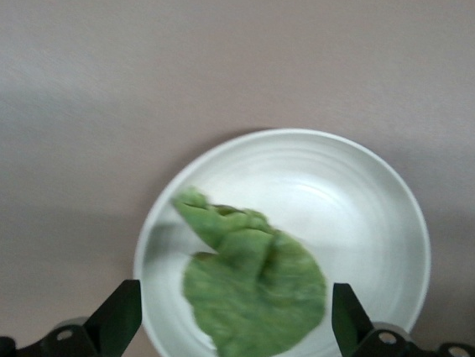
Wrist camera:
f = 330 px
The camera is separated from the beige plate by twenty-three centimetres.
In camera coordinates, the lettuce has a depth of twenty-three centimetres.
The span of the lettuce from edge to edge is nine centimetres.
The segment joining the beige plate located at (356, 205) and the lettuce located at (255, 288) has a length of nine centimetres.
